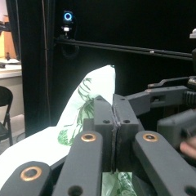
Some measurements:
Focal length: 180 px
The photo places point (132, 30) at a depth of 1.2 m.
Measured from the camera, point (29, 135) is 1.6 m away.
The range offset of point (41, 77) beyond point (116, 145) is 1.4 m.
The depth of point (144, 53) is 1.2 m.
